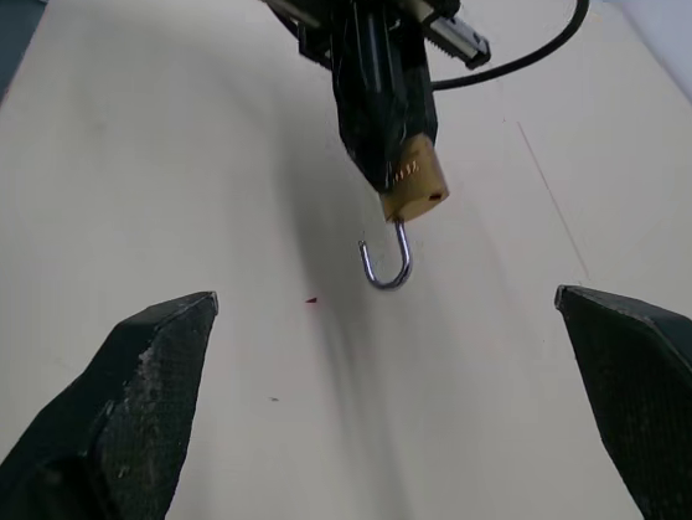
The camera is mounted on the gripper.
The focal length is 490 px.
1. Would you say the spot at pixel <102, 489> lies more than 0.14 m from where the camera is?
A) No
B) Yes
A)
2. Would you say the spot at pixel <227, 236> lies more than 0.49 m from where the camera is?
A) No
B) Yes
A)
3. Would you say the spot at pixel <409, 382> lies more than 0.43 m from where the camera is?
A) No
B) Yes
A)
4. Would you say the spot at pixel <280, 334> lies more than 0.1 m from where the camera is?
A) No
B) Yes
B)
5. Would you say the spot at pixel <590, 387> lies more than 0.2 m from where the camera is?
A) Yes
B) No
B)
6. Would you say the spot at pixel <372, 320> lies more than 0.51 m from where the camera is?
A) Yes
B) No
B)
